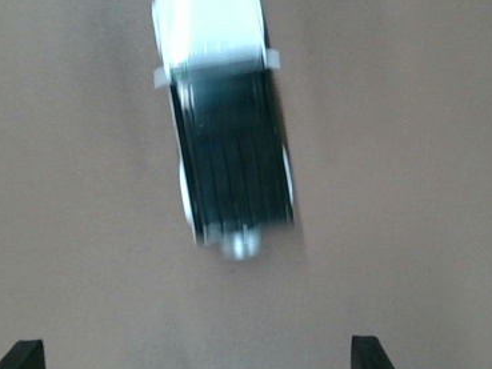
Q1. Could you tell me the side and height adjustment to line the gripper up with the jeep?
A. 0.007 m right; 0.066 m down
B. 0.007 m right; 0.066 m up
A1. B

